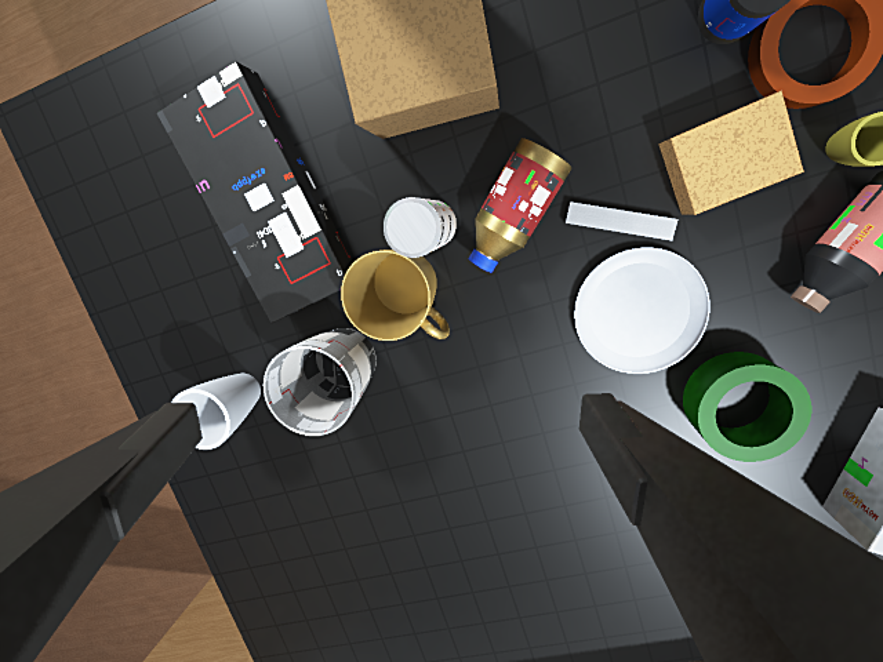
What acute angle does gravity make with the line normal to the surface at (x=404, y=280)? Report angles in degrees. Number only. 0
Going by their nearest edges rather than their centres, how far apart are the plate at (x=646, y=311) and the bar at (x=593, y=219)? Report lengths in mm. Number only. 10
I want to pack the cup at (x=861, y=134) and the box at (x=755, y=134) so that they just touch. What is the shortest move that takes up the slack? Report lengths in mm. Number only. 36
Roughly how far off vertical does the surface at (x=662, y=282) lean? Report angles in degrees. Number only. 90
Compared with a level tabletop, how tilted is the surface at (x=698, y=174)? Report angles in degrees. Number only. 0
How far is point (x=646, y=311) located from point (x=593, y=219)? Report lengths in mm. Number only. 121
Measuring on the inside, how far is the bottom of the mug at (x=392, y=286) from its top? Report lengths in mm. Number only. 93
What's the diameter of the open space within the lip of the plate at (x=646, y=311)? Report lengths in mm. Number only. 141
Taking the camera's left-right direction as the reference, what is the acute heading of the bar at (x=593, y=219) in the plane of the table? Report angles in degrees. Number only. 9
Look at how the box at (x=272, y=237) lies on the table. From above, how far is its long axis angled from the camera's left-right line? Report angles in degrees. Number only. 64
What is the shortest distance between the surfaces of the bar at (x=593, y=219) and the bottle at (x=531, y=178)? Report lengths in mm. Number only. 22
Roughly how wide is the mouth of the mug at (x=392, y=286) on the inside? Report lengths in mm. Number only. 89
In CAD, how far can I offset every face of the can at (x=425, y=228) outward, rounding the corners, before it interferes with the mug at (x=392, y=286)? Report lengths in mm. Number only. 5
